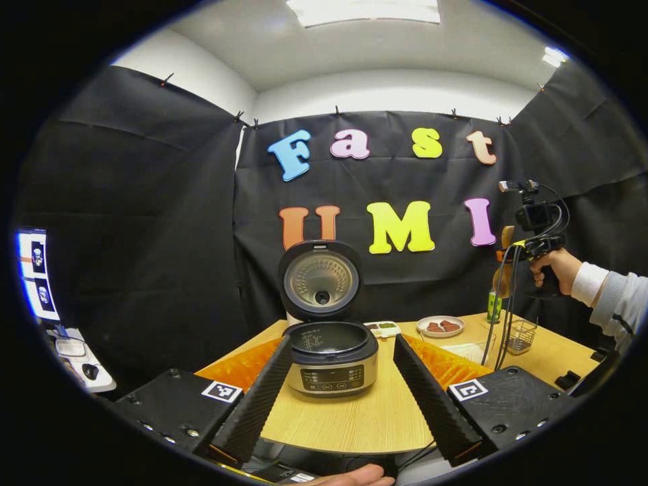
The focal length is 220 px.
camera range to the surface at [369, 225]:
109.5 cm
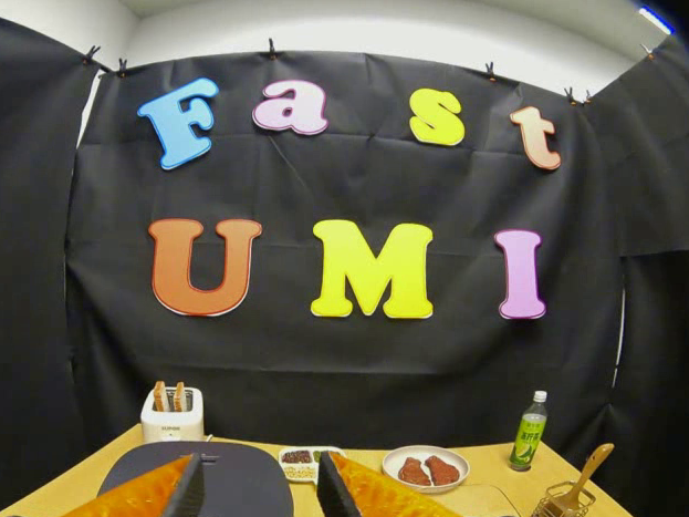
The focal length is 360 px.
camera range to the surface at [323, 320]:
94.1 cm
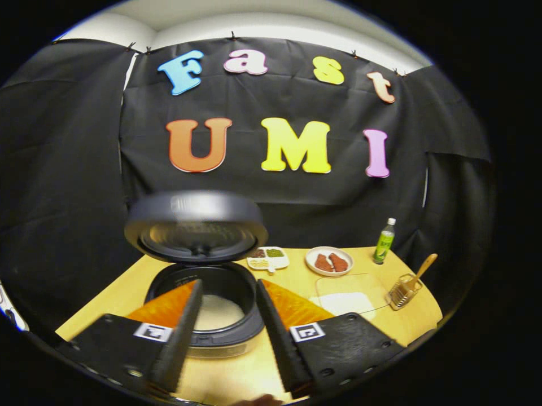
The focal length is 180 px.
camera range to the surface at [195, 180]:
78.8 cm
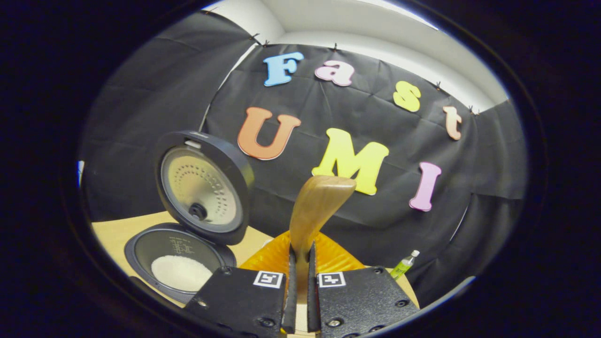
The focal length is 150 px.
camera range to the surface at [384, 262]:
65.5 cm
